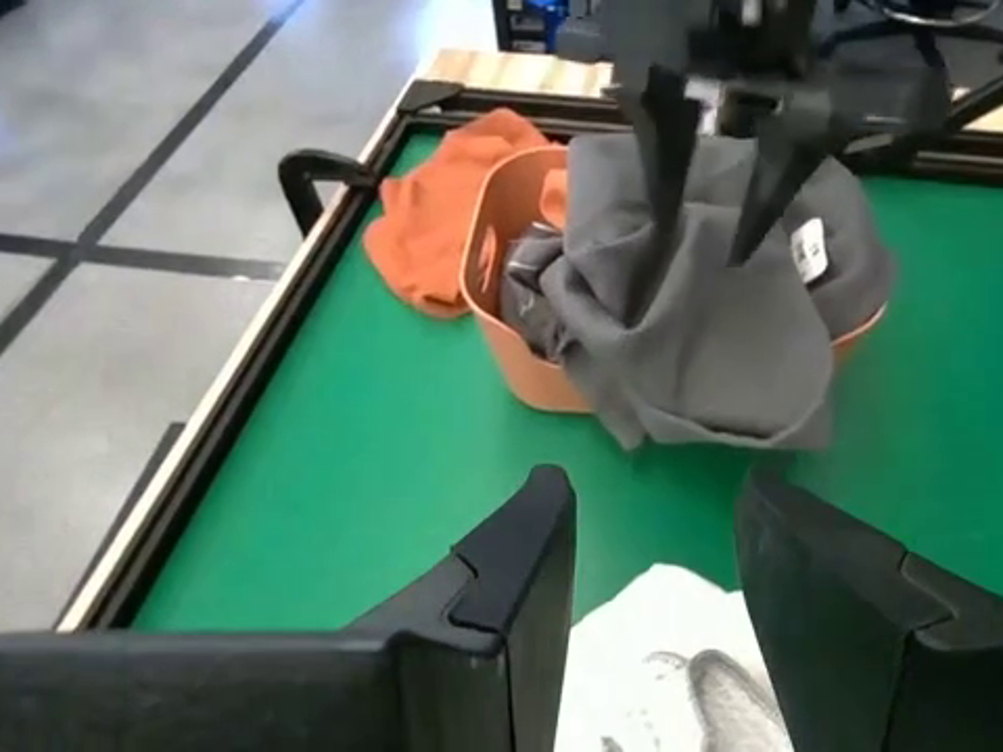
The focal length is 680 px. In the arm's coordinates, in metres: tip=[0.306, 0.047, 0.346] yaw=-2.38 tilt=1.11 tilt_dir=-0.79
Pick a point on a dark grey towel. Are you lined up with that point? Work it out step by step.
Dark grey towel: at (709, 314)
Spot straight below the gripper: below the picture
Offset right in the picture ≈ 0.054 m
Offset up in the picture ≈ 0.251 m
Picture right, in the arm's axes = (cos(yaw), sin(yaw)) = (cos(-2.38), sin(-2.38)) = (-0.724, -0.690)
Picture up, in the arm's axes = (-sin(yaw), cos(yaw)) = (0.690, -0.724)
Move = offset right × picture right + offset up × picture up = 0.054 × (-0.724, -0.690) + 0.251 × (0.690, -0.724) = (0.134, -0.219) m
Target = tip + move = (0.306, 0.047) + (0.134, -0.219) = (0.440, -0.172) m
Distance to move = √(0.134² + (-0.219)²) = 0.257 m
Lined up (within 0.02 m)? 0.257 ≥ 0.02, so no
